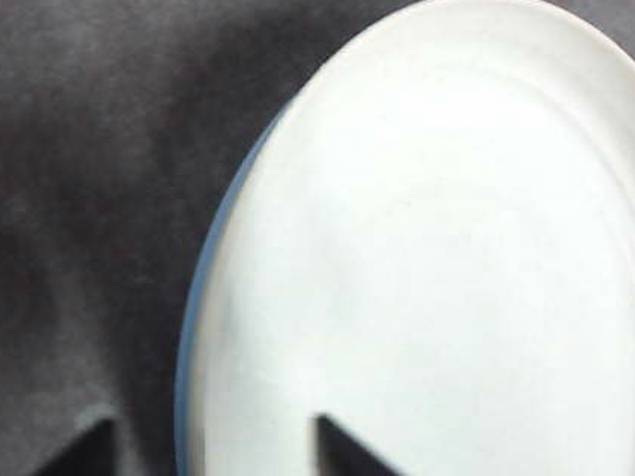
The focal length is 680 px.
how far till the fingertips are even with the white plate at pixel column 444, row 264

Roughly 8 centimeters ahead of the tips.

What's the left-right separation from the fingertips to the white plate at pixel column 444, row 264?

6 centimeters to the right or so.

